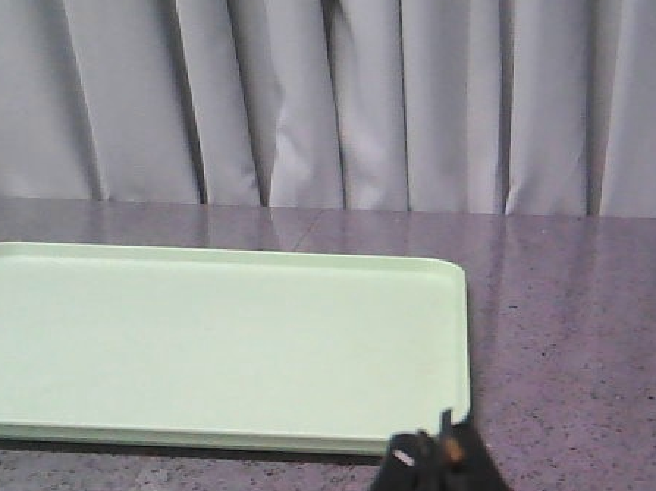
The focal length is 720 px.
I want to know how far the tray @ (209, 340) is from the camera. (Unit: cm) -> 41.8
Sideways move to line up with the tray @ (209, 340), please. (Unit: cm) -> left: 12.8
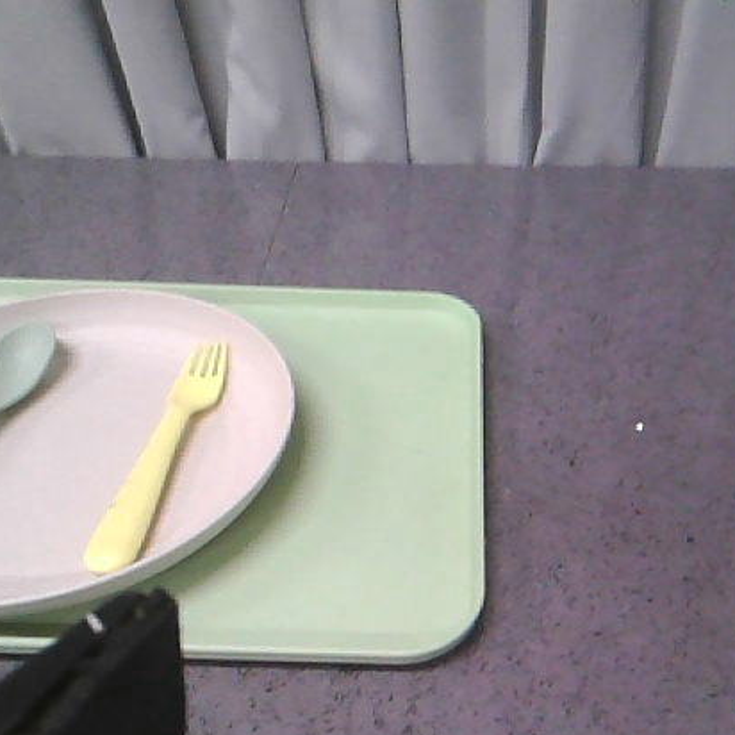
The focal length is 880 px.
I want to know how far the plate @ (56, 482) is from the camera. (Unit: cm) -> 42.1
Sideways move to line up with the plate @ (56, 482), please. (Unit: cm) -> left: 18.8
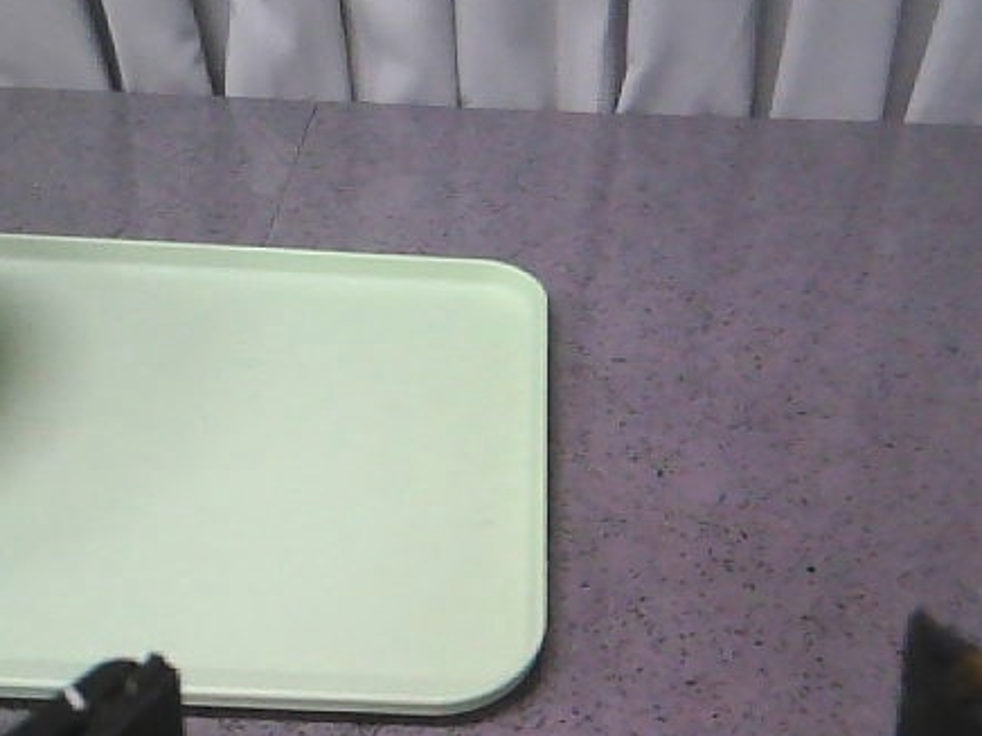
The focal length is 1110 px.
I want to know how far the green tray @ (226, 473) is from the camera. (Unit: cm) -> 41.7
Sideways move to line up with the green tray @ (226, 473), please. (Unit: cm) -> left: 11.2
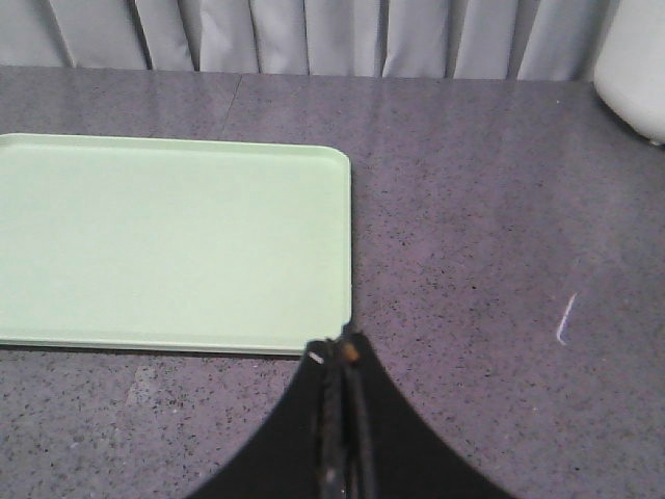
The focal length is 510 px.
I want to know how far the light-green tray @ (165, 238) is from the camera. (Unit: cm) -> 42.0
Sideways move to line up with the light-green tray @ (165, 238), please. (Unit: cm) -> left: 13.9
